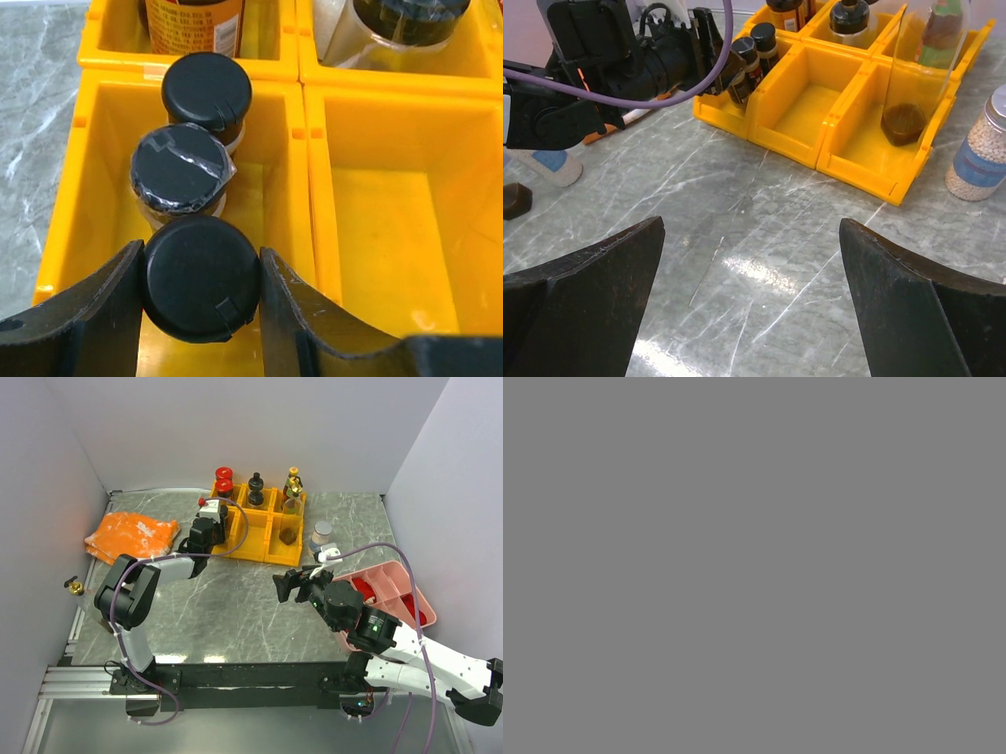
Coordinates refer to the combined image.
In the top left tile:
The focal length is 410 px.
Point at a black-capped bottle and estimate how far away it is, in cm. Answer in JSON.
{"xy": [199, 272], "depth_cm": 12.9}
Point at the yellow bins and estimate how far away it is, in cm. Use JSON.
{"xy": [410, 214], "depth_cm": 28.0}
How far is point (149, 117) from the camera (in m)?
0.235
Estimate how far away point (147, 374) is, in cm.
23.0
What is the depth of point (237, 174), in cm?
28.0
